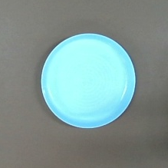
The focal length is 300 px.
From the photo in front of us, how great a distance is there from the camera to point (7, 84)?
1.938 ft

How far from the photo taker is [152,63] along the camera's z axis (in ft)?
2.042

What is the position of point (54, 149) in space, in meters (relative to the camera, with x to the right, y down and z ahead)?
(-0.061, 0.136, 0.607)

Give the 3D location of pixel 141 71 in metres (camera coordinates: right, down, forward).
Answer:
(0.116, -0.024, 0.621)

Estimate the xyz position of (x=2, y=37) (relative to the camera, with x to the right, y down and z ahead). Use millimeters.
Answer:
(-162, -92, 586)

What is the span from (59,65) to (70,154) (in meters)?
0.185

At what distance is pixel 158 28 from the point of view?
24.45 inches

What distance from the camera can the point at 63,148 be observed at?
60.9 cm

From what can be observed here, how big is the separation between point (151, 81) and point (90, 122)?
0.152 meters

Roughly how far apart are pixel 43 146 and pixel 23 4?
0.287 m

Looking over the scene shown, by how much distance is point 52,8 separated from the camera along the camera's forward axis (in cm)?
59.5

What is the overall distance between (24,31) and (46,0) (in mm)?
75

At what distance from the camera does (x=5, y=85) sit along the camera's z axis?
0.591 m

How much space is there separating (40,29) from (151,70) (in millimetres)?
239

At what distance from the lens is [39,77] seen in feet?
1.962

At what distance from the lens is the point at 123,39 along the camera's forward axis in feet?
2.014

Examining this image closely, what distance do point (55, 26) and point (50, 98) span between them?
0.143 m

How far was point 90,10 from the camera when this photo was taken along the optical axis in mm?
604
